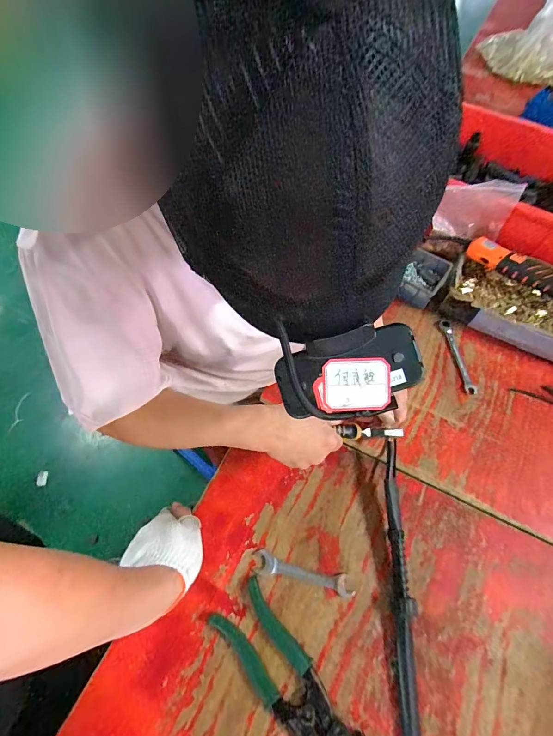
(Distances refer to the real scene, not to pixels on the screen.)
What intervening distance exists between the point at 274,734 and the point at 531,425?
1.859 feet

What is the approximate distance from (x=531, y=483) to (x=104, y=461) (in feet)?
4.353

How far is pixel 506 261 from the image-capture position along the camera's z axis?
0.675m

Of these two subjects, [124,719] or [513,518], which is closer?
[124,719]

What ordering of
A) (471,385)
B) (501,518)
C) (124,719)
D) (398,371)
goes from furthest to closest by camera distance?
(471,385) > (501,518) > (124,719) > (398,371)

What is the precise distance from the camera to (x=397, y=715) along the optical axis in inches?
16.44

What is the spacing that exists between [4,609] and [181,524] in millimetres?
260

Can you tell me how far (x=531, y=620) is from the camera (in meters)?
0.468

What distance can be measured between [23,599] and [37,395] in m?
1.428

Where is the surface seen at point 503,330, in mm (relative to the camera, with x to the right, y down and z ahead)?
(405, -67, 647)

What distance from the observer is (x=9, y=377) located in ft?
5.025

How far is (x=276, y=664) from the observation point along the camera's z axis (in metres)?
0.440

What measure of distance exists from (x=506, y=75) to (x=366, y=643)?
149.3 cm

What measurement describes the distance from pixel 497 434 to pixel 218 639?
20.17 inches

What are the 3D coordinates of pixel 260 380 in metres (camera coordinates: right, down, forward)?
(-0.028, 0.022, 0.617)

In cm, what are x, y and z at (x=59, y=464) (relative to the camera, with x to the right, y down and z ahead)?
(-80.0, 35.8, 133.9)

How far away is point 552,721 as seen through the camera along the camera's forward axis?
0.418 meters

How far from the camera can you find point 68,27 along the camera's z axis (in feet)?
4.304

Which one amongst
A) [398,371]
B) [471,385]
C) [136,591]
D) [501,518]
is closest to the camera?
[398,371]

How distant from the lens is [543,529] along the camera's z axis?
52.9 centimetres

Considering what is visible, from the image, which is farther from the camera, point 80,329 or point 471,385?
point 471,385

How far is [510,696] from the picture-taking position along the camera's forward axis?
428 millimetres

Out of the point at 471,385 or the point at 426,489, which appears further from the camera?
the point at 471,385
